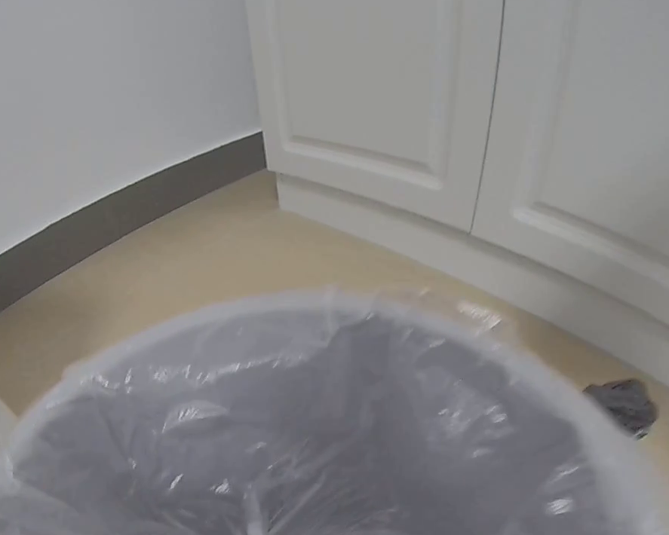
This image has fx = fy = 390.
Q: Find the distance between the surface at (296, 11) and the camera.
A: About 53.3 cm.
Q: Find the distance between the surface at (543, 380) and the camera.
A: About 12.7 cm.
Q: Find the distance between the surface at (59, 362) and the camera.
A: About 45.9 cm.
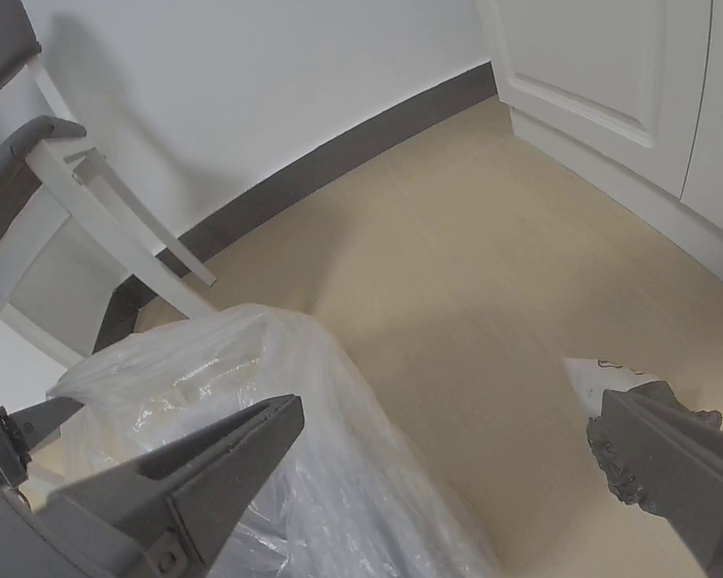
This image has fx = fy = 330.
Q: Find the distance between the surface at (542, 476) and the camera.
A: About 27.2 cm.
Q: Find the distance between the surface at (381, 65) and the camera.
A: About 61.1 cm.
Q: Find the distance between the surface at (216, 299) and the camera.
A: About 71.9 cm.
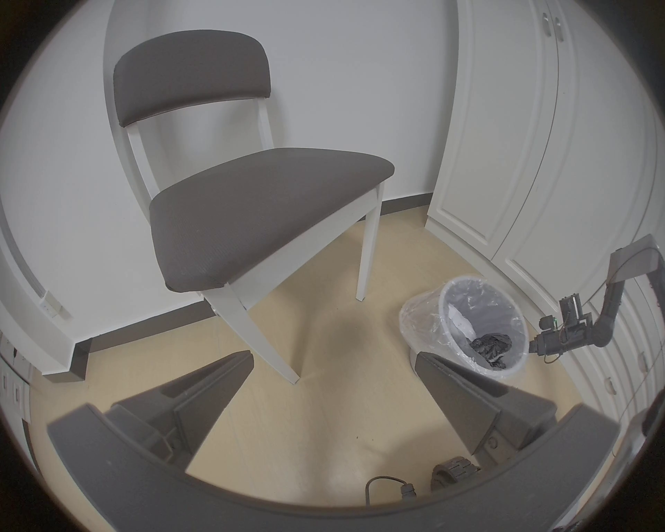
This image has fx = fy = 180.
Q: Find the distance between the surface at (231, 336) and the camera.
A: About 51.1 cm.
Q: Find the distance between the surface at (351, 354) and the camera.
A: About 47.5 cm.
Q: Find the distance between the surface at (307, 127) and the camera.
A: About 55.5 cm.
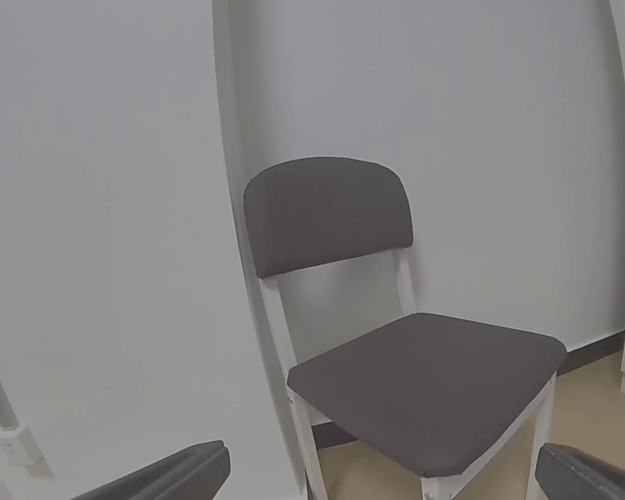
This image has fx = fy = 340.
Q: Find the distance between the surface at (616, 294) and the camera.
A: About 96.4 cm.
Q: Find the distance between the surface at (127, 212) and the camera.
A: About 56.6 cm.
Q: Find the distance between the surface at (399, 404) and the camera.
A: About 42.5 cm.
